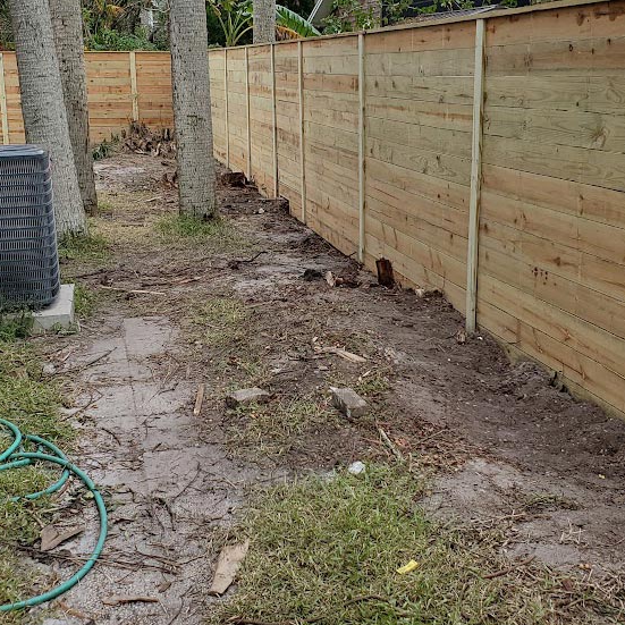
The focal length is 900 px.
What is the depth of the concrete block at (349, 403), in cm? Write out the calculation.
Endpoints: (332, 387), (363, 415)
Physical size ~ 21.2 cm
Size in the image = sqrt((363 - 332)**2 + (415 - 387)**2) = 42 px
Distance from the camera = focal length * physical size / size in the image = 900 * 21.2 / 42 = 454.3 cm
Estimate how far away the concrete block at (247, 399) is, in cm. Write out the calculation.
Endpoints: (225, 401), (269, 393)
Physical size ~ 24.5 cm
Size in the image = sqrt((269 - 225)**2 + (401 - 393)**2) = 45 px
Distance from the camera = focal length * physical size / size in the image = 900 * 24.5 / 45 = 490.0 cm
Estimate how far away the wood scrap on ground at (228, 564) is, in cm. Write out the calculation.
Endpoints: (238, 542), (215, 595)
Physical size ~ 21.0 cm
Size in the image = sqrt((238 - 215)**2 + (595 - 542)**2) = 58 px
Distance from the camera = focal length * physical size / size in the image = 900 * 21.0 / 58 = 325.9 cm
